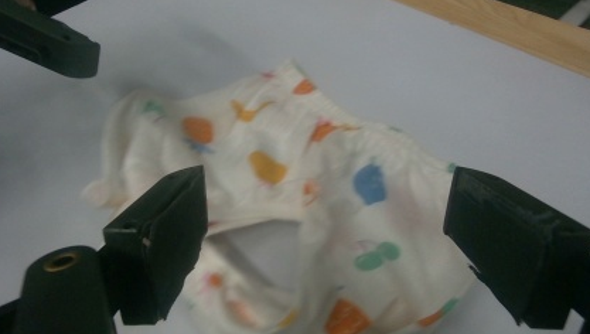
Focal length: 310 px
Query: From the camera's point of view, is the point at 389,212 more than 8.4 centimetres away? (yes/no)
Result: Yes.
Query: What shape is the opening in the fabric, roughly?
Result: Roughly triangular
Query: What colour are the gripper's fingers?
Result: Black or very dark green
Query: how far is it the point at 420,132 to the point at 208,91
A rough figure will do. Write numbers in words.
Result: Nineteen centimetres.
Query: For this photo, is the point at 208,91 or the garment at 279,167 closer to the camera?
Result: The garment at 279,167.
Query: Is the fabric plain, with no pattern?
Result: No, the fabric is printed with small colourful motifs.
Query: In three-dimensional space, how far apart are the garment at 279,167 and the point at 389,212? A rough figure will do. Write numbers in words.
Result: Eight centimetres.
